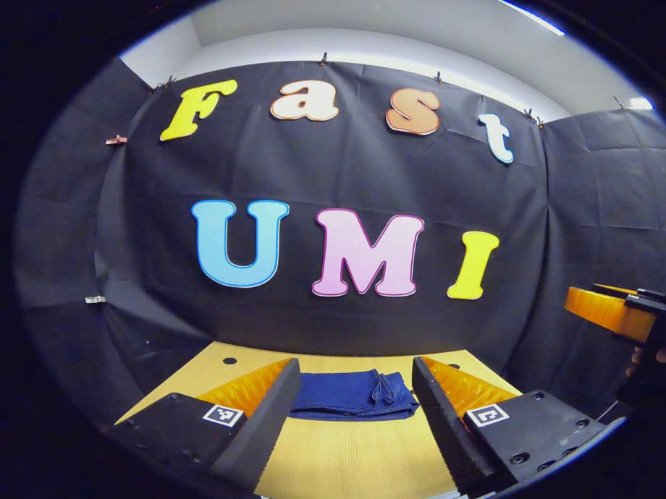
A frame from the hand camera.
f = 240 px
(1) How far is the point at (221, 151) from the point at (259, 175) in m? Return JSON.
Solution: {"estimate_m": 0.213}
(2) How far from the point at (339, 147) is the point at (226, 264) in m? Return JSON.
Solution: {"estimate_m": 0.589}
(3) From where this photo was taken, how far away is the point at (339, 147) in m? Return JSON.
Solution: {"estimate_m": 0.717}
